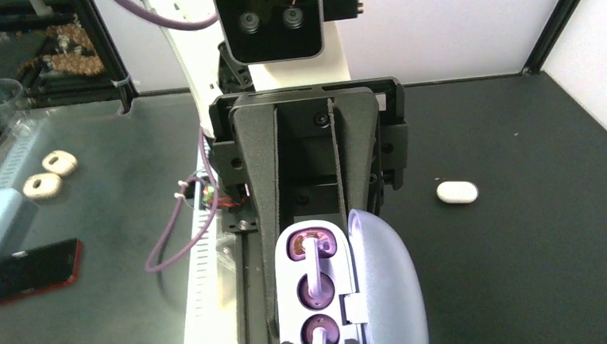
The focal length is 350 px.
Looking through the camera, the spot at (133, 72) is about 76.4 cm away.
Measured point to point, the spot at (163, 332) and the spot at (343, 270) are 44.2 cm apart.
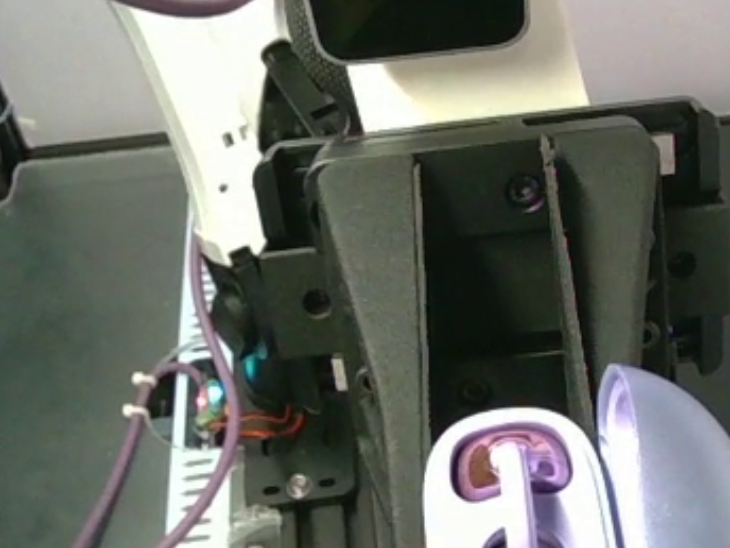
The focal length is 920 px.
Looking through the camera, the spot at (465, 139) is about 18.3 cm away.
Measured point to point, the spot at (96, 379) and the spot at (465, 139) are 54.3 cm apart.
